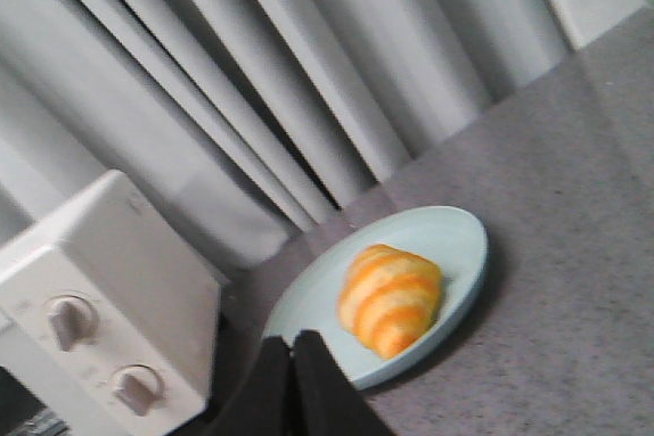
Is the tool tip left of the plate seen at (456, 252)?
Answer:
yes
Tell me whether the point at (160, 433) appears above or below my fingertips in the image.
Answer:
below
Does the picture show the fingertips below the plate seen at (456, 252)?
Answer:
yes
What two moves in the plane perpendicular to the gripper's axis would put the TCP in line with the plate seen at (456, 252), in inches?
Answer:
5.3 inches to the right, 4.2 inches down
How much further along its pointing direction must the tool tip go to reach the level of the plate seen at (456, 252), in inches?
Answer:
~12.2 inches
